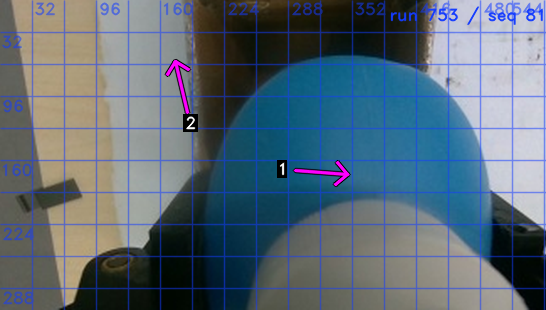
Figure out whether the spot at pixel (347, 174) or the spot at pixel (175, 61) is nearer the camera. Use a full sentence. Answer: Measured from the camera, the closer of the spot at pixel (175, 61) and the spot at pixel (347, 174) is the spot at pixel (347, 174).
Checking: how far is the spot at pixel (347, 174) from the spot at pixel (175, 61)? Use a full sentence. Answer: Taking depth into account, the spot at pixel (347, 174) and the spot at pixel (175, 61) are 29.1 centimetres apart.
